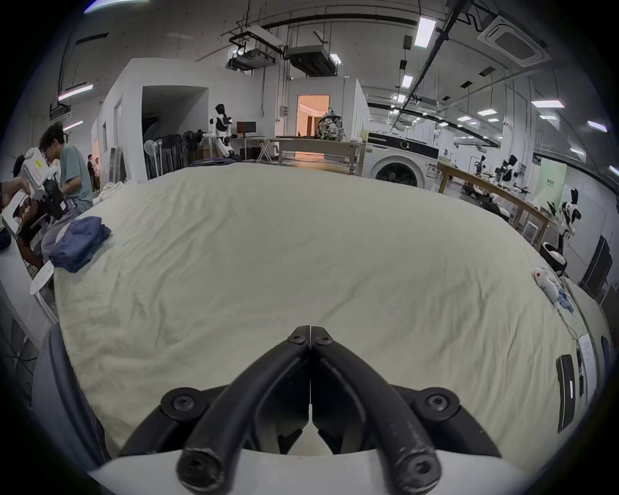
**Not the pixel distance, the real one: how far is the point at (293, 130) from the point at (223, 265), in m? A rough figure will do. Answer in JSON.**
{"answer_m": 6.9}

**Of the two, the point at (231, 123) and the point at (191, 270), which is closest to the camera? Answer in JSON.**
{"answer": "point at (191, 270)"}

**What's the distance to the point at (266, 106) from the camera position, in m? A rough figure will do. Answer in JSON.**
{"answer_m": 4.8}

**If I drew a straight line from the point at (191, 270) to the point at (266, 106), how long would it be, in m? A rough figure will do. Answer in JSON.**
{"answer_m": 6.6}

